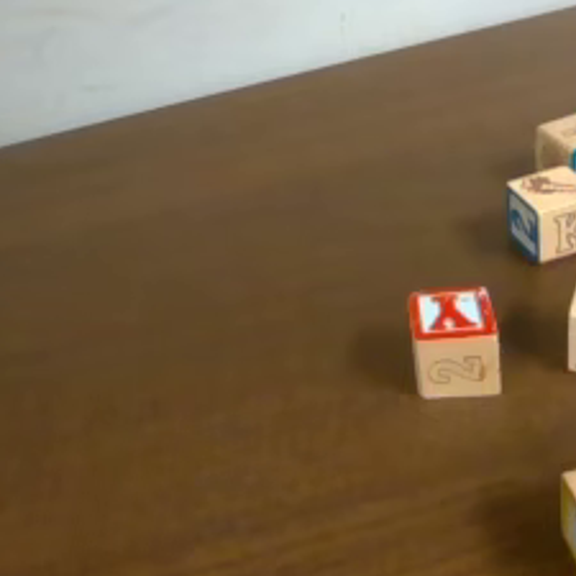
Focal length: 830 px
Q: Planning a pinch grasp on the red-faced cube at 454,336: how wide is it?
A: 1.2 inches.
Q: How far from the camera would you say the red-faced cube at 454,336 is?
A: 12.2 inches.
